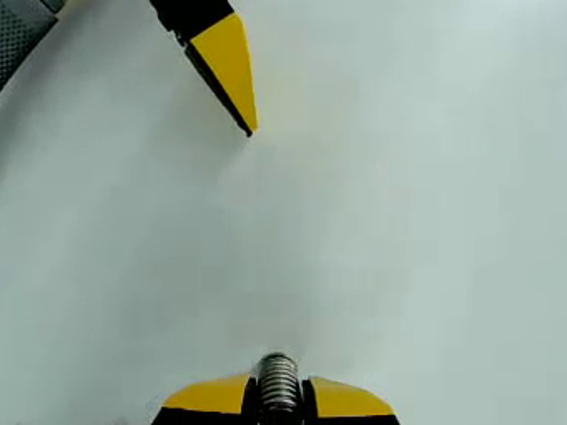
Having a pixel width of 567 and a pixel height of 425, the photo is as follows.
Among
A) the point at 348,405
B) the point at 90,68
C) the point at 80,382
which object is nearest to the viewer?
the point at 348,405

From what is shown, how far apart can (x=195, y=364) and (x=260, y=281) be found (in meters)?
0.05

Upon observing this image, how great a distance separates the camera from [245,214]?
0.515 ft

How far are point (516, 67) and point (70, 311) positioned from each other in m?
0.30

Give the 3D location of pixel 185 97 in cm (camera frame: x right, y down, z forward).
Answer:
(-4.8, -5.8, 16.4)

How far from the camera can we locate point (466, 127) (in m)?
0.17

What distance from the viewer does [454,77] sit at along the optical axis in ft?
0.58

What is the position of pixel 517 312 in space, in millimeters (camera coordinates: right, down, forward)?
(129, 55, 158)

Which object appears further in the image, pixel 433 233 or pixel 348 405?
pixel 433 233

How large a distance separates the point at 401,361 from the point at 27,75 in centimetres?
26.2

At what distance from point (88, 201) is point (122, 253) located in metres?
0.03

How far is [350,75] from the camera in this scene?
0.17 m

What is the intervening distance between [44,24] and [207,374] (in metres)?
0.24

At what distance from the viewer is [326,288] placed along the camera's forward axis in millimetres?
154

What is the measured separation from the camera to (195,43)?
114mm

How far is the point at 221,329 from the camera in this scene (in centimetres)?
14.8

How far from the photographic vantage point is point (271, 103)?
6.54 inches

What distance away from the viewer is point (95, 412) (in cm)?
13.7

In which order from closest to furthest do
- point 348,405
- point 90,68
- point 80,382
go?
point 348,405 → point 80,382 → point 90,68

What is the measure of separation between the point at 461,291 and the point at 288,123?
11.9cm

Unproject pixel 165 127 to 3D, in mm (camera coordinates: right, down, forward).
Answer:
(-57, -42, 161)
